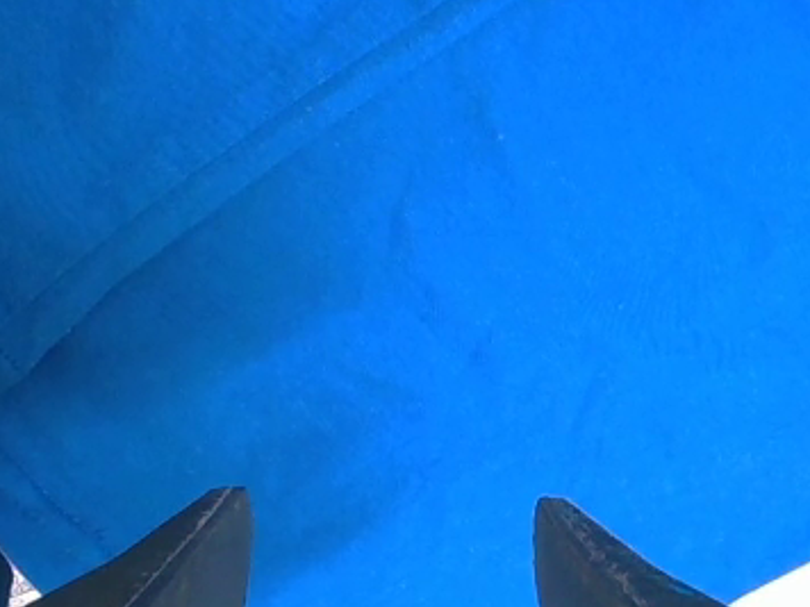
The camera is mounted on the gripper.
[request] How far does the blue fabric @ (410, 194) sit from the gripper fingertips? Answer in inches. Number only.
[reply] 2.9
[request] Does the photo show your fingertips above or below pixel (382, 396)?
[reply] below
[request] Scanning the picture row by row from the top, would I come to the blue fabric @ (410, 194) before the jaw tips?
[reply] yes
